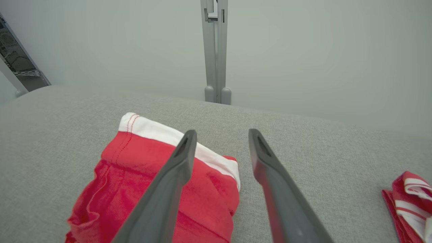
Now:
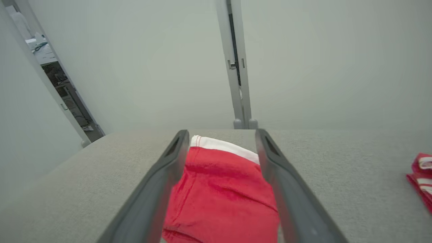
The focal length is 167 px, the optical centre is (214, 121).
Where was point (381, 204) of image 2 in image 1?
[351, 225]
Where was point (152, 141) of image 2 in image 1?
[91, 106]
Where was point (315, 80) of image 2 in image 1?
[301, 54]
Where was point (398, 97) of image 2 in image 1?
[380, 87]
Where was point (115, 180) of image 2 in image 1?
[29, 157]
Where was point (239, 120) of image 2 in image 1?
[211, 88]
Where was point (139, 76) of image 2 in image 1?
[88, 13]
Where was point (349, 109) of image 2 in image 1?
[328, 92]
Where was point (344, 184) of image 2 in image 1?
[313, 194]
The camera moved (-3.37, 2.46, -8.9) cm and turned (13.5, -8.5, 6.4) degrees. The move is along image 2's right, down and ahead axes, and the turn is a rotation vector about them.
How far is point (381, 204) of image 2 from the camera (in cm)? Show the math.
Match in image 1: (351, 225)
Lens distortion: too large to triangulate
Depth ~ 21.8 cm
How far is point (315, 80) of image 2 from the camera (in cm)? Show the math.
Match in image 1: (301, 54)
Lens distortion: small
Corrected for the turn = (301, 54) rotated by (-13.5, 8.5, -6.4) degrees = (321, 82)
Shift in x = 321 - 315 = 6 px, too small to triangulate
Depth ~ 59.4 cm
